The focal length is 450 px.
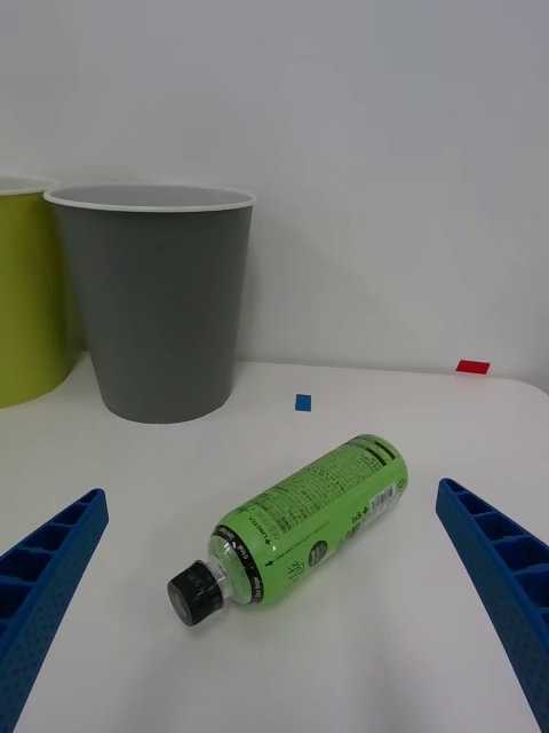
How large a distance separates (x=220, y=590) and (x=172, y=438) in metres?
0.221

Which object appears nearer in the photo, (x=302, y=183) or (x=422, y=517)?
(x=422, y=517)

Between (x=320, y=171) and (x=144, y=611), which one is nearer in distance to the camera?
(x=144, y=611)

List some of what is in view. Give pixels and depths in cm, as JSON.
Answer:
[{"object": "bottle", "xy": [300, 526], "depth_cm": 29.8}]

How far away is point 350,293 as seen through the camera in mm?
600

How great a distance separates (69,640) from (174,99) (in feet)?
1.719

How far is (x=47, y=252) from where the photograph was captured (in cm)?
47.5

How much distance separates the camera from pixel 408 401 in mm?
566

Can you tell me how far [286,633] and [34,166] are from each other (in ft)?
1.872

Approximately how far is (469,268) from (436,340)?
0.106 meters

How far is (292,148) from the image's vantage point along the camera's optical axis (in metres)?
0.520

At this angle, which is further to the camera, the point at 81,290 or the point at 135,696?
the point at 81,290

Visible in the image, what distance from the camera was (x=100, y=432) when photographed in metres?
0.474

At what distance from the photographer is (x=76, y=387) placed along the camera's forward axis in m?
0.551

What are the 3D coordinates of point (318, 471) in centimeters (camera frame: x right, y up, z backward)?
(3.7, -7.6, -34.0)

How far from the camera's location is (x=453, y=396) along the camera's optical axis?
1.906 ft

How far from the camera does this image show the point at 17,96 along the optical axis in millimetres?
506

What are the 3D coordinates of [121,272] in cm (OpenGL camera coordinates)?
(-13.2, 8.7, -39.9)
